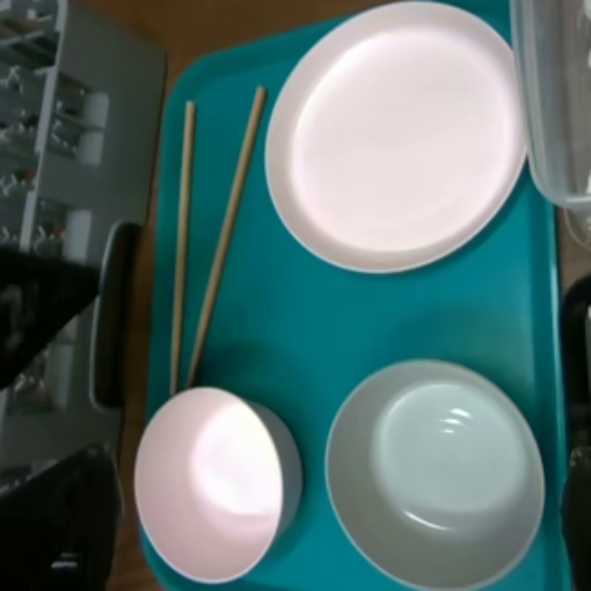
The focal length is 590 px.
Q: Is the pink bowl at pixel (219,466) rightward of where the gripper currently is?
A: No.
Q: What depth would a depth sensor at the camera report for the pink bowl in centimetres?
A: 42.4 cm.
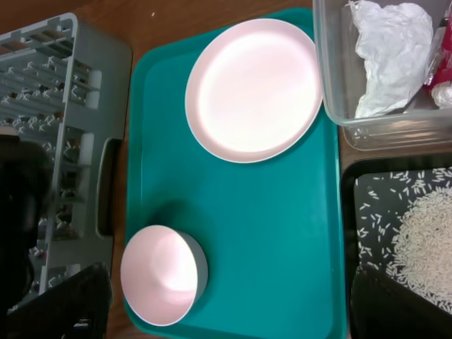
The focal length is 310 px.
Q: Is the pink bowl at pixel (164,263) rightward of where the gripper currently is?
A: No.
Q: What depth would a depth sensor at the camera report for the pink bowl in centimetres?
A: 42.0 cm.
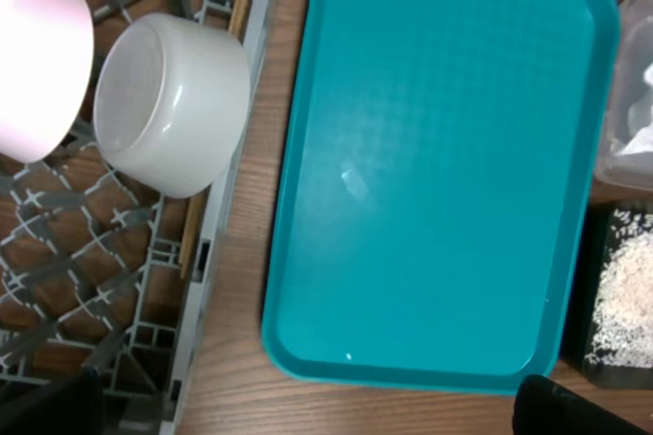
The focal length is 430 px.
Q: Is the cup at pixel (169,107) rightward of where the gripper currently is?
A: No.
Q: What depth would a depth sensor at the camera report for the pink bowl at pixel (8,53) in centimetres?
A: 23.4 cm.
